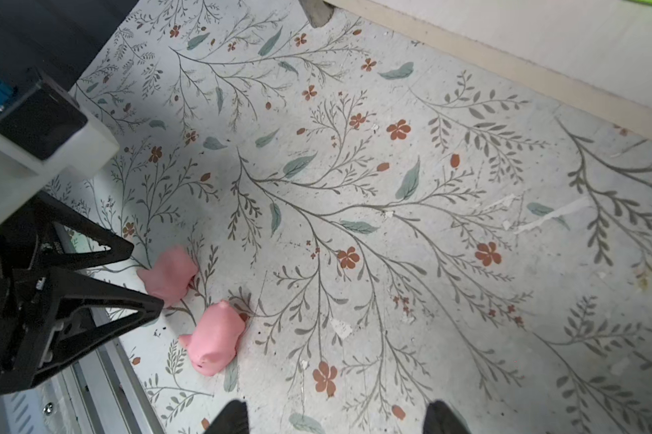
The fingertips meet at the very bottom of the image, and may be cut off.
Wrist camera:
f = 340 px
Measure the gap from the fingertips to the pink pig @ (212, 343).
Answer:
15.5 centimeters
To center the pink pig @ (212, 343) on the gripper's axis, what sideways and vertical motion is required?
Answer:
left by 8.1 centimeters, down by 7.8 centimeters
